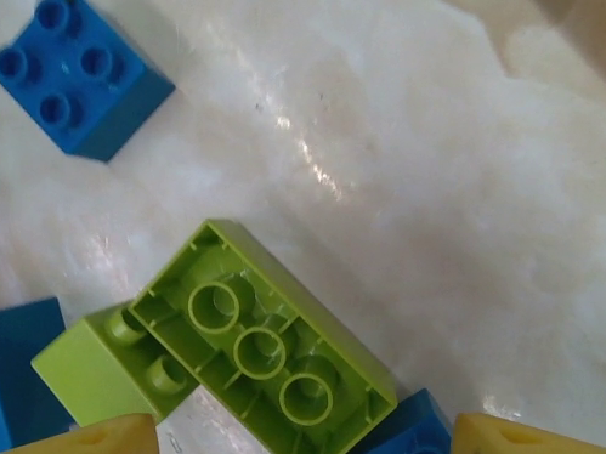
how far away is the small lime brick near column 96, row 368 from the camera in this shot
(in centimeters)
11.1 centimeters.
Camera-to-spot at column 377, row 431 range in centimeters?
12.2 centimeters.
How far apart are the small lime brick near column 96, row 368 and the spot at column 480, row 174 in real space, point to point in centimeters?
10.9 centimeters.
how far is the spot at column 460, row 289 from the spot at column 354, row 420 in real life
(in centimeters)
4.6 centimeters.
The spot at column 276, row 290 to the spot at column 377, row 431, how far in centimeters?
4.7 centimeters.
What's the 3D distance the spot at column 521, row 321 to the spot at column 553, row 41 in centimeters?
7.4 centimeters.
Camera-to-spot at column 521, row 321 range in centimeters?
12.8 centimeters.
